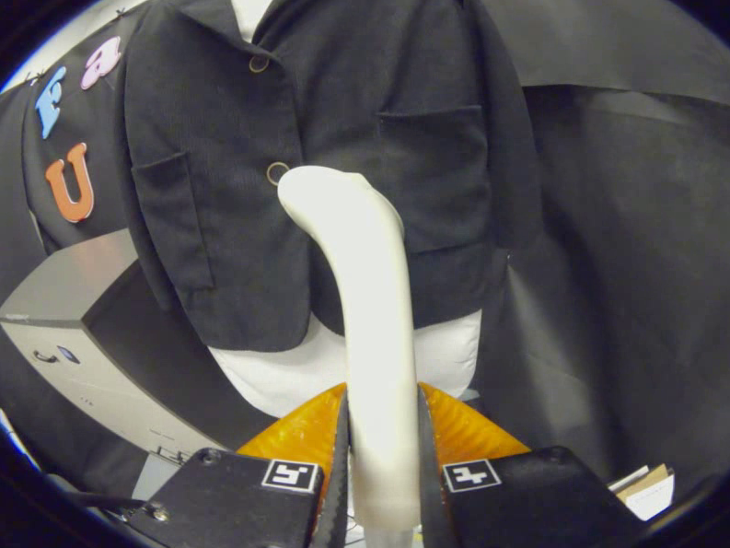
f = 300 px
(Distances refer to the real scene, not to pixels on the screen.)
[INFO] the spot at pixel (429, 236) to the spot at pixel (435, 408) dist: 7 inches
[INFO] the spot at pixel (602, 423) depth: 19 inches
[INFO] the spot at pixel (226, 151) distance from lens: 9 inches
[INFO] depth of the spot at pixel (373, 473): 4 inches
[INFO] sensor-to-spot at pixel (334, 349) distance: 13 inches
[INFO] camera-to-spot at pixel (435, 408) distance: 4 inches
